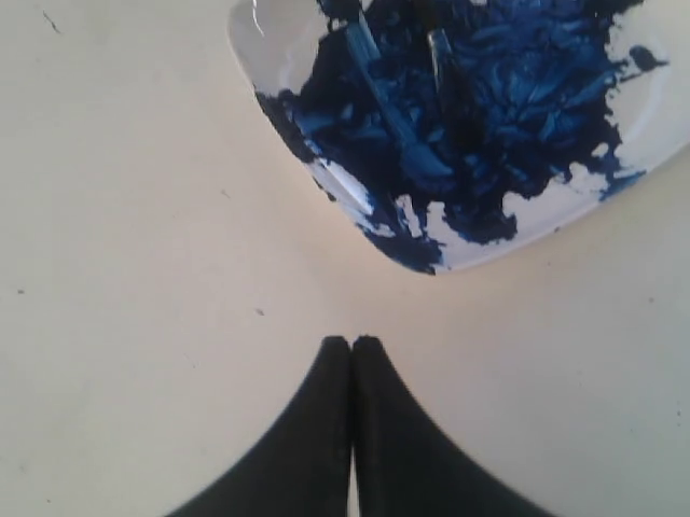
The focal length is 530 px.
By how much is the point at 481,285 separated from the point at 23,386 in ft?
0.775

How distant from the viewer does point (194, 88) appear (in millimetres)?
344

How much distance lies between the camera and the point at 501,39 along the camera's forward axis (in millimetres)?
322

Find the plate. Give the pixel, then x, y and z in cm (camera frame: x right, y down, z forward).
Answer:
[659, 120], at (16.7, -6.0, 28.3)

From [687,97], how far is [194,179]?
0.902 ft

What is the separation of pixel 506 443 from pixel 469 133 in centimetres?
16.2

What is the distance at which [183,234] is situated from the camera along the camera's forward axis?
0.981 feet

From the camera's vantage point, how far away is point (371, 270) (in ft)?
0.910

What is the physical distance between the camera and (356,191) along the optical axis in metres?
0.290

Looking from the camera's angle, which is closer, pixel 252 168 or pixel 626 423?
pixel 626 423

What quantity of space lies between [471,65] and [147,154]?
0.665ft

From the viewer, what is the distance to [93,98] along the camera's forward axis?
0.349 m

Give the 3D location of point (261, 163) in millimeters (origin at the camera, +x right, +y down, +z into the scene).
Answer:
(-49, -42, 314)

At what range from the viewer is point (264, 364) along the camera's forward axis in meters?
0.262

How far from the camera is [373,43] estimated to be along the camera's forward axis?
0.336 m

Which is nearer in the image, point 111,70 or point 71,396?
point 71,396

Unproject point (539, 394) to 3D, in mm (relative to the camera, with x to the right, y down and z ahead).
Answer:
(88, 72, 241)
